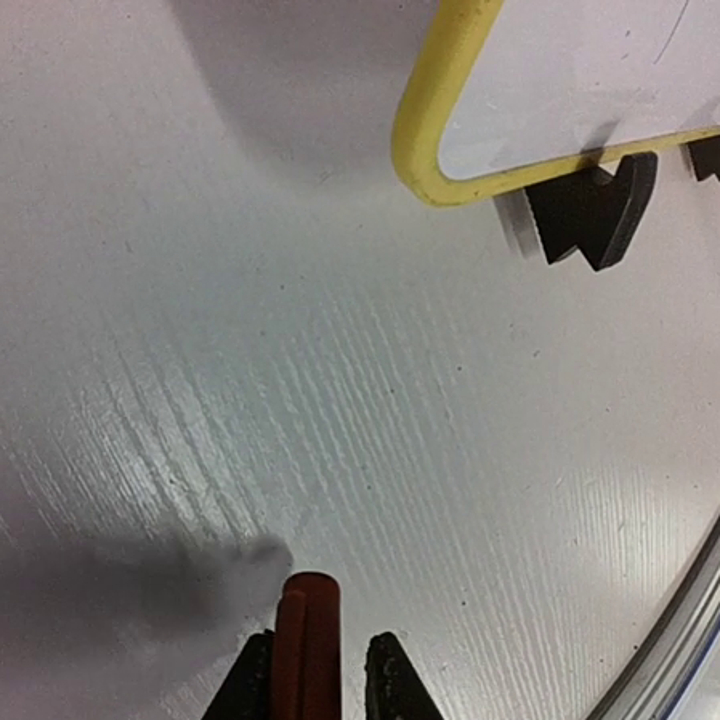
If we only count the gripper's forward direction, how far is the black clip near (587,209) from the fingertips?
approx. 6.2 centimetres
I'm trying to aim at the black clip near (587,209) — tell me the sideways and up/down shift.
right by 6.2 centimetres; up by 7.2 centimetres
